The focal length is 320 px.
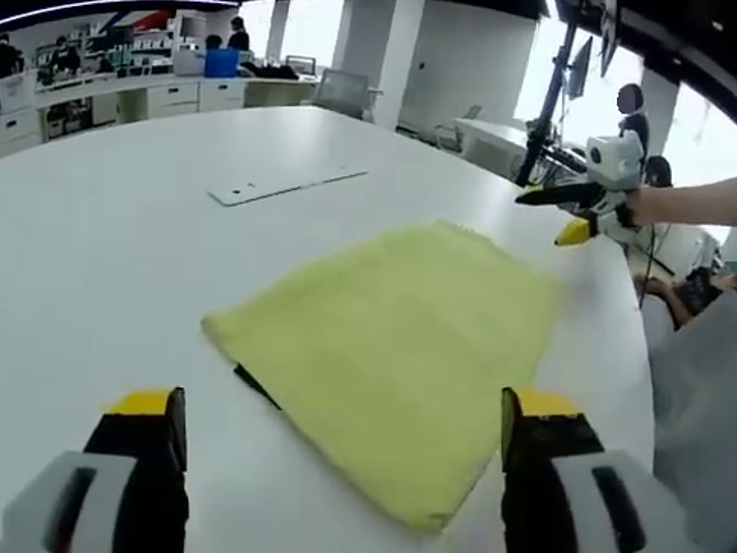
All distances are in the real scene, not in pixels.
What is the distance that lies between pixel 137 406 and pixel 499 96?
5.199 m

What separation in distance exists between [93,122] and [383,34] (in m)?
4.072

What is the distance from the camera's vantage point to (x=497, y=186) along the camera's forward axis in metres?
0.742

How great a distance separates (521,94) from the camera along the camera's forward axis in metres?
3.797

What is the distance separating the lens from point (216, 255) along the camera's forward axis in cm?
28.2

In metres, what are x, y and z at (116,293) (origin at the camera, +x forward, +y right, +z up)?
(0.208, -0.211, -0.018)

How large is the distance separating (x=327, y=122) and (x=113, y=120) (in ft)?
13.233

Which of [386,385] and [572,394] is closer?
[386,385]

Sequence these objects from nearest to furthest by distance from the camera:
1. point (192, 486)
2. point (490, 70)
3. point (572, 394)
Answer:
point (192, 486) < point (572, 394) < point (490, 70)

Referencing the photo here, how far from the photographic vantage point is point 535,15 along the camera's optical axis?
120.31 inches

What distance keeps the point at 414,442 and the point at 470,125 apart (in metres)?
2.355

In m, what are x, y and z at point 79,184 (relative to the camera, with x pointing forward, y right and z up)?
(0.323, -0.436, 0.134)

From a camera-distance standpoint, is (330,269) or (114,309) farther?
(330,269)

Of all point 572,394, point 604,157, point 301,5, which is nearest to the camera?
point 572,394

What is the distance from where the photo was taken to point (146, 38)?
3.631m

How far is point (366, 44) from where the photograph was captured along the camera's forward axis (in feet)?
11.709

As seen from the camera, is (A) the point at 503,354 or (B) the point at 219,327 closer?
(B) the point at 219,327

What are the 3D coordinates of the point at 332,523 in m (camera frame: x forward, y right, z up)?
(0.132, -0.016, -0.131)

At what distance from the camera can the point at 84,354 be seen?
155mm

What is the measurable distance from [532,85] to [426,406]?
5073 millimetres

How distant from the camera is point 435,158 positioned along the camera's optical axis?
2.597ft

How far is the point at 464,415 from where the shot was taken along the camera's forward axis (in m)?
0.206

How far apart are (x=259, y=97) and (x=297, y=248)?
2.589 m
